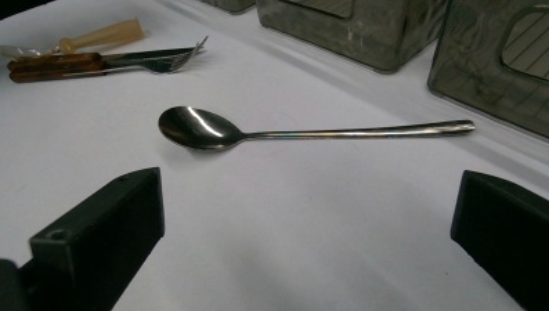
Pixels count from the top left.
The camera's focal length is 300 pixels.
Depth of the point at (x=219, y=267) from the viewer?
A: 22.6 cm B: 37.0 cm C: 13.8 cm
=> C
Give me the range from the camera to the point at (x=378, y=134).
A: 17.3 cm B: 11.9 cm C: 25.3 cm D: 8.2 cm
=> A
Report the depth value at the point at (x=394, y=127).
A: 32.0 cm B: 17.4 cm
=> B
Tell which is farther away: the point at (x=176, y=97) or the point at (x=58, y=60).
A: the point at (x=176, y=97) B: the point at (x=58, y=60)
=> B
